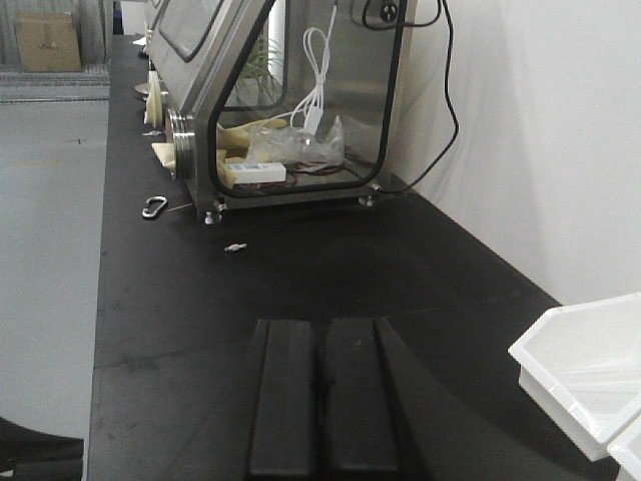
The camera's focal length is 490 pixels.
### How far do you reckon the spot at pixel (604, 89) is from the glove box @ (291, 100)? Reply in plain English.
About 28.8 inches apart.

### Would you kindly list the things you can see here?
I can see a metal chamber with a clear window, cables, plastic bags, a carabiner, white plastic bins, a cardboard box and dark gripper fingers on or around a black bench.

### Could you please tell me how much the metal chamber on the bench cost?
Sorry, the photo can't show that.

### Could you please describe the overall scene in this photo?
The photo looks along a black benchtop beside a white wall, with dark gripper fingers in the foreground. A metal-framed chamber with a clear window and round side ports stands on the bench, holding cables and plastic bags. A grey floor runs along the left, with a cardboard box in the background.

### What's the distance to the glove box @ (291, 100) from the camera position? Reply in plain English.
50.3 inches.

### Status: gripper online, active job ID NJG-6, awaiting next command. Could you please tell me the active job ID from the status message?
The active job ID is NJG-6.

